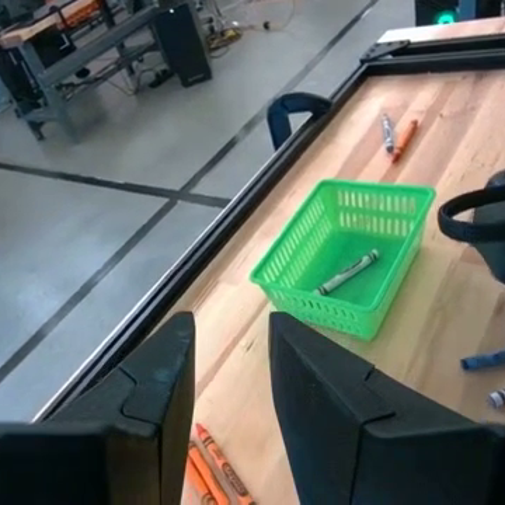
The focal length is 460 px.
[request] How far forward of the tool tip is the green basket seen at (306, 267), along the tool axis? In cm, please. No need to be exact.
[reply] 33 centimetres.
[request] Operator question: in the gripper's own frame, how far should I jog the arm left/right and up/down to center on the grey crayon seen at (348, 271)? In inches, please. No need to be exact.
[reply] Right: 5 inches, down: 4 inches.
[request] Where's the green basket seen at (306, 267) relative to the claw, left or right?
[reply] Right.
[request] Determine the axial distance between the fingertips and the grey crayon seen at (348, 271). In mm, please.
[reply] 301 millimetres.
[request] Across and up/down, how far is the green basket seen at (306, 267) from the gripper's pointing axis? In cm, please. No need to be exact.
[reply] Right: 10 centimetres, down: 11 centimetres.
